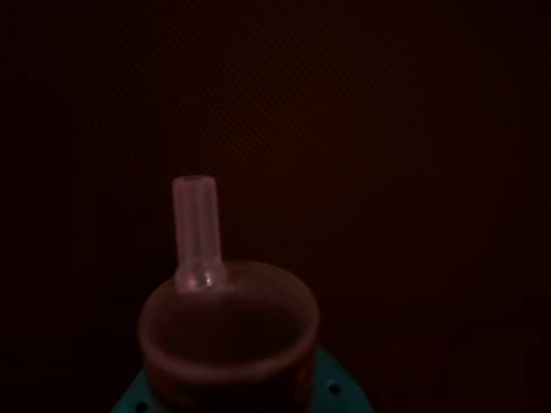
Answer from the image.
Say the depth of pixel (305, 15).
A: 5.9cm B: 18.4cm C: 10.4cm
C
